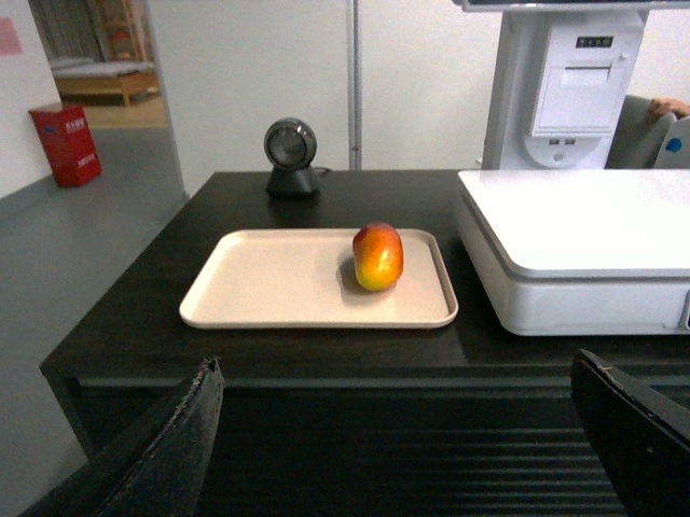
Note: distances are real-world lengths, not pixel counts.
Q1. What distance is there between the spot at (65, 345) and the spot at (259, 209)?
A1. 36.8 centimetres.

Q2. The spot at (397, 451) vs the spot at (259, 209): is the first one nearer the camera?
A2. Yes.

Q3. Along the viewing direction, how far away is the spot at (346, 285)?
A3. 52.3 centimetres.

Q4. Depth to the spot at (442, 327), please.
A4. 45.3 centimetres.

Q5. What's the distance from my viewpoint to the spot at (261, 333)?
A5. 45.2 centimetres.

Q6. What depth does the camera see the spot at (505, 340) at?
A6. 43.0 centimetres.

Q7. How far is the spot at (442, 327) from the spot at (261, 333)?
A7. 18.9 centimetres.

